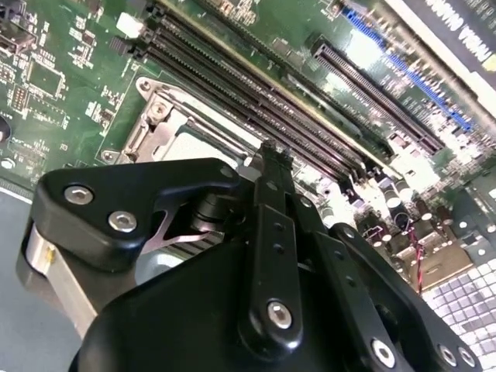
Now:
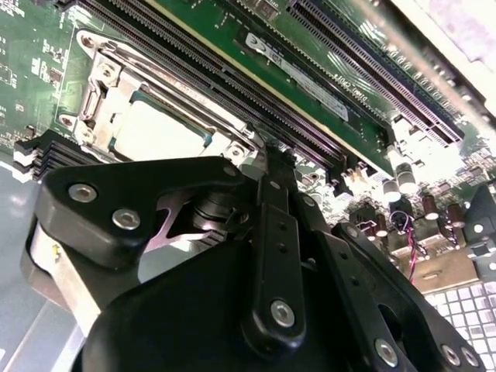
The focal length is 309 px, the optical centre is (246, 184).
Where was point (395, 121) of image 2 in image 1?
[391, 138]
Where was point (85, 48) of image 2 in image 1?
[141, 91]
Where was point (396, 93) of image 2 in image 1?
[393, 113]
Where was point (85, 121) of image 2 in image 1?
[129, 154]
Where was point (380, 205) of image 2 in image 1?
[382, 214]
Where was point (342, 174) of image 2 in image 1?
[354, 184]
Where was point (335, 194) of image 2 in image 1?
[351, 202]
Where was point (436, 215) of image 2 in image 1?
[430, 215]
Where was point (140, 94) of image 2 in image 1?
[185, 128]
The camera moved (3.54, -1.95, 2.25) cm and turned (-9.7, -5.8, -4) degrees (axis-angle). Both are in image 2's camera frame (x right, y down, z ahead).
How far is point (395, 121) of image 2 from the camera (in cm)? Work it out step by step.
Same point in image 1: (391, 138)
Lens distortion: small
Without the rotation = (391, 138) rotated by (9.7, 5.8, 4) degrees = (443, 91)
Shift in x = 443 - 395 = 48 px
Pixels from centre = 443 - 246 = 197 px
Depth = (focal length × move right - pixels from centre × move ahead) / shift = (309 × 3.54 - 197 × 2.25) / 48 = (1093.86 - 443.25) / 48 = 650.61 / 48 = 13.6 cm
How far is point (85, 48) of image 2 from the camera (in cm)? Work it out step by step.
Same point in image 1: (141, 91)
Lens distortion: small
Without the rotation = (141, 91) rotated by (9.7, 5.8, 4) degrees = (178, 27)
Shift in x = 178 - 85 = 93 px
Pixels from centre = 178 - 246 = -68 px
Depth = (focal length × move right - pixels from centre × move ahead) / shift = (309 × 3.54 - (-68) × 2.25) / 93 = (1093.86 - (-153)) / 93 = 1246.86 / 93 = 13.4 cm
